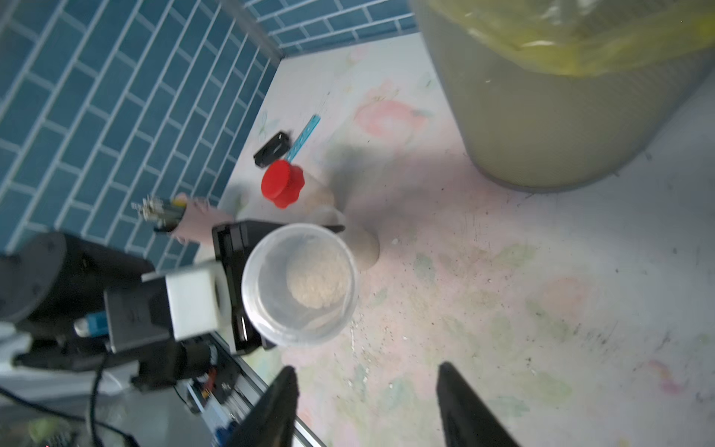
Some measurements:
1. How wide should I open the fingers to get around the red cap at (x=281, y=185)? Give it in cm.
roughly 6.6 cm
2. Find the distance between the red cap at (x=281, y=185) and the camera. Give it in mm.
roughly 389 mm
